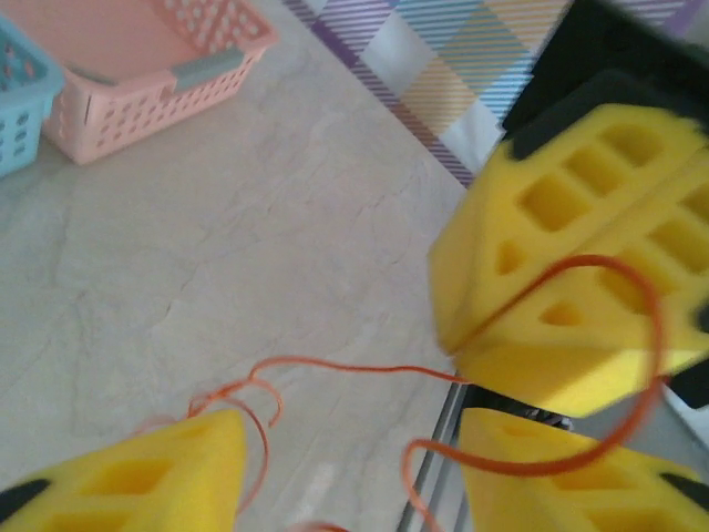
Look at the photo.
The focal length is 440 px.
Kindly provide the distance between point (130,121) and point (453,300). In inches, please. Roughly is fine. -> around 13 in
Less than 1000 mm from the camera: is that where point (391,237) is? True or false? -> true
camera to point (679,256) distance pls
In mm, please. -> around 78 mm
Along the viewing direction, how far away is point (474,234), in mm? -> around 80 mm
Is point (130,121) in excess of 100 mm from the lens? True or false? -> true
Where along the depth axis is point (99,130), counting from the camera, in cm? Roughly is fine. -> around 30 cm
